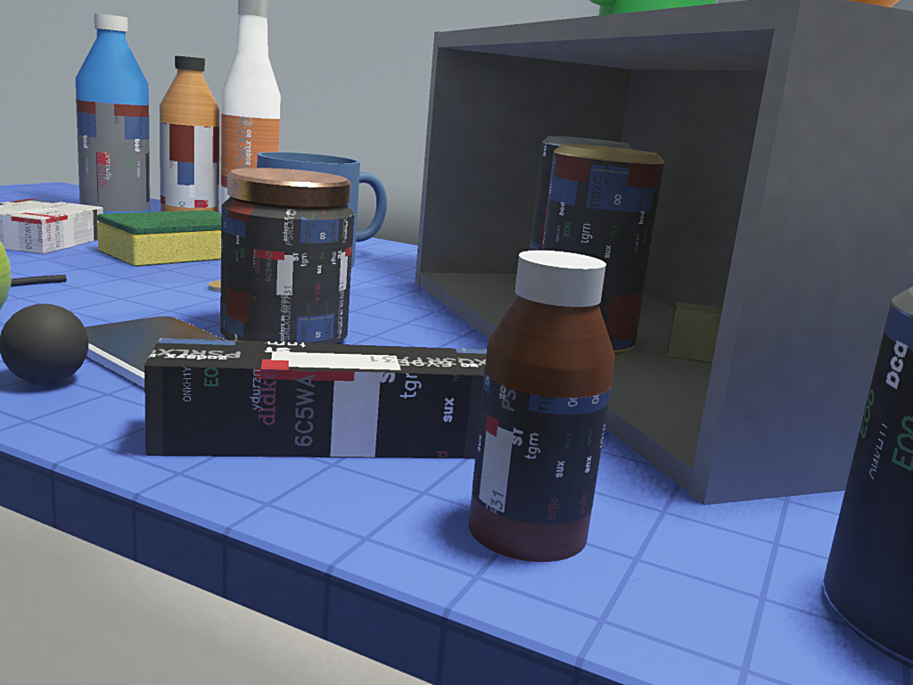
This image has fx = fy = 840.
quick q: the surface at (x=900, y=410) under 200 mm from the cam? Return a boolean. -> false
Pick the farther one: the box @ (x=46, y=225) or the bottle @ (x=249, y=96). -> the bottle
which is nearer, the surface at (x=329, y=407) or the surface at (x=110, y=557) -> the surface at (x=329, y=407)
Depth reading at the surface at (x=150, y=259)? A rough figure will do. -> 682 mm
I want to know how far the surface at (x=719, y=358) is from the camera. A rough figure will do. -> 343 mm
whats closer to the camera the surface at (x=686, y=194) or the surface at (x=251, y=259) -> the surface at (x=251, y=259)
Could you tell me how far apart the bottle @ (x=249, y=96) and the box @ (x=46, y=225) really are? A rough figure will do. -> 259 mm
